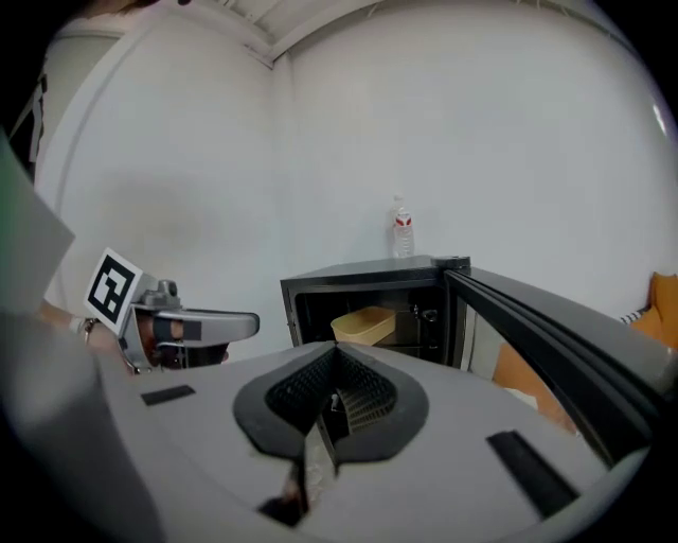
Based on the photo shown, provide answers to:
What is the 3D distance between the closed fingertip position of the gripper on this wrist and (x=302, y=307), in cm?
29.7

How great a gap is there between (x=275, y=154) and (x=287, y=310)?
2.923 feet

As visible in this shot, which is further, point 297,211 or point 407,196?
point 297,211

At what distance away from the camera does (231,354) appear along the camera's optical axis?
528 mm

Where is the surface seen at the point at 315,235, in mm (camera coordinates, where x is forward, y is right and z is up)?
(744, -116, 150)

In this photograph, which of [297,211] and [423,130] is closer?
[423,130]

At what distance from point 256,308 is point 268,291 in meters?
0.100

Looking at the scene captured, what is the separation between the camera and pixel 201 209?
0.475 metres

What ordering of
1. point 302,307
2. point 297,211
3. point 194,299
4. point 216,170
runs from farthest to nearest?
point 297,211 > point 216,170 > point 194,299 > point 302,307

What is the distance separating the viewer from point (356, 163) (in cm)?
61.6

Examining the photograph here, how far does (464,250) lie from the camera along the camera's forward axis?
493 millimetres

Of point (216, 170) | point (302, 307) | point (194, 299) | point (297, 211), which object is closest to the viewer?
point (302, 307)

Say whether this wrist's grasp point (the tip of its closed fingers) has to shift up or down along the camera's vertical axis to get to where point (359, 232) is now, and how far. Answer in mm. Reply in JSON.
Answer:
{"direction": "up", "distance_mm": 200}

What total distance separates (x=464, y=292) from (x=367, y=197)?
0.570 m

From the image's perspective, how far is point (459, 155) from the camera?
0.435 m

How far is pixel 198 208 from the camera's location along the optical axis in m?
0.465

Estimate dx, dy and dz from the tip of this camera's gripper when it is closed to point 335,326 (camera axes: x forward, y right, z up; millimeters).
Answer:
(290, -5, -97)

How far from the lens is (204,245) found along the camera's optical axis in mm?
489

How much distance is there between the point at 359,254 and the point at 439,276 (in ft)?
1.426

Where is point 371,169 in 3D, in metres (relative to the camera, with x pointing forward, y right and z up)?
(0.595, 0.131, 0.408)

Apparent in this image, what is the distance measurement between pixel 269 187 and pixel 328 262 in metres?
0.521

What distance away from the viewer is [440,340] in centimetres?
28.0

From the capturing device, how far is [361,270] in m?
0.352

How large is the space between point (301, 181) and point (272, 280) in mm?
513

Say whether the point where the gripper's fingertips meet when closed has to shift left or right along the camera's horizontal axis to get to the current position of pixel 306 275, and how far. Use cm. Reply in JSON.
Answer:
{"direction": "left", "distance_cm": 7.7}

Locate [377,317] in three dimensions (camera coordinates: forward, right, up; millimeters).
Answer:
(465, 115, -151)
